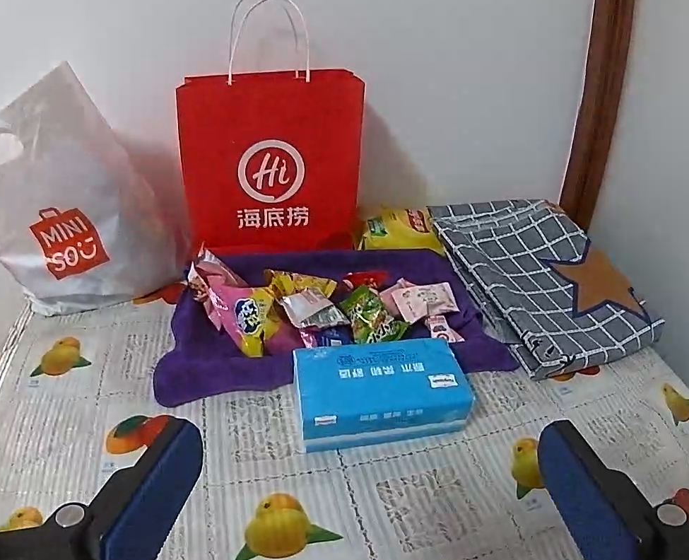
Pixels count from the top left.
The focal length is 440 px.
How far is the fruit-patterned table @ (379, 520) to point (517, 200)?
23.2 inches.
Work out how far the fruit-patterned table @ (379, 520) is from the camera's viewpoint.
12.5 inches.
How much larger is the depth of point (49, 116) than that of point (547, 457)?
10.1 inches.
I'd like the distance from the camera to point (361, 443).
14.9 inches.
Depth reading at point (549, 360)?
17.2 inches.
